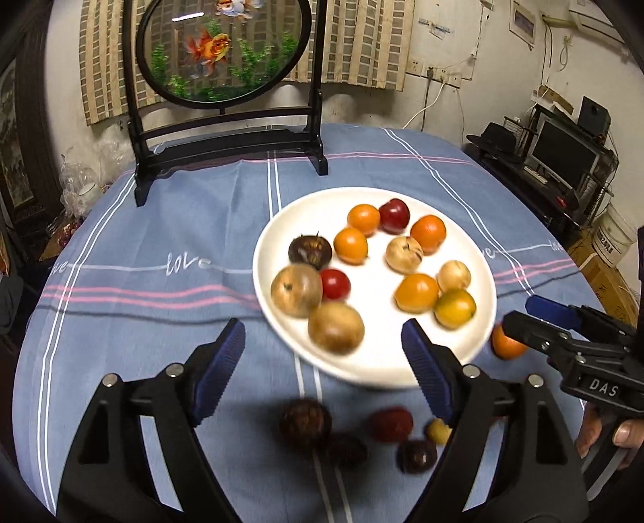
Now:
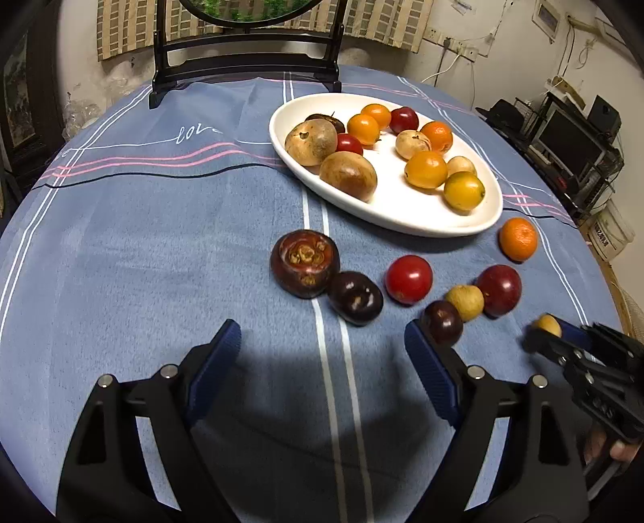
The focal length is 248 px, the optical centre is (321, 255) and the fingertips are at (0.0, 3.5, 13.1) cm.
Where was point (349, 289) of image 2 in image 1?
[337, 451]
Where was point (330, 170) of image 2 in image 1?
[316, 334]
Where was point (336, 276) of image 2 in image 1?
[329, 437]
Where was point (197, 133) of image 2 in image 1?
[184, 267]
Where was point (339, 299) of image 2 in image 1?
[330, 457]
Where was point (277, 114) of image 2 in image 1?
[260, 248]
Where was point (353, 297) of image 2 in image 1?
[344, 454]
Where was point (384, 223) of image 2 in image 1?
[370, 386]
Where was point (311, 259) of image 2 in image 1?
[306, 426]
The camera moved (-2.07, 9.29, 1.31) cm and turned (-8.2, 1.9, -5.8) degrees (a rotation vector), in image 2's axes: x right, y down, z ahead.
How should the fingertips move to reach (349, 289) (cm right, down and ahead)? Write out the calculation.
Same point in image 1: (337, 451)
Lens distortion: too large to triangulate
Estimated depth ≈ 12.9 cm
Right of the camera = (x - centre x) * depth / focal length = (349 - 321) * 12.9 / 248 = 1.5 cm
Down from the camera = (y - centre y) * depth / focal length = (289 - 255) * 12.9 / 248 = 1.8 cm
From the fingertips = (right, down, depth) - fingertips = (1.5, 1.8, 12.9) - (0.0, 3.5, 13.1) = (1.5, -1.7, -0.2) cm
Would the fingertips close on that exact spot? maybe
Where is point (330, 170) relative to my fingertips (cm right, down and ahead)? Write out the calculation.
Same point in image 1: (316, 334)
Lens distortion: small
With the camera's turn undone = (316, 334) rotated by (8.2, -1.9, 5.8) degrees = (302, 295)
Disparity in y = 295 - 170 = 125 px
Pixels from centre = 295 - 255 = 40 px
Depth = (focal length * move down - pixels from centre * move ahead) / disparity = (248 * 9.29 - 40 * 1.31) / 125 = (2303.92 - 52.4) / 125 = 2251.52 / 125 = 18.0 cm
Right of the camera ≈ 0.7 cm
Down from the camera ≈ -6.4 cm
From the fingertips = (right, down, depth) - fingertips = (0.7, -6.4, 18.0) - (0.0, 3.5, 13.1) = (0.7, -9.9, 4.9) cm
Would the fingertips close on that exact spot? no
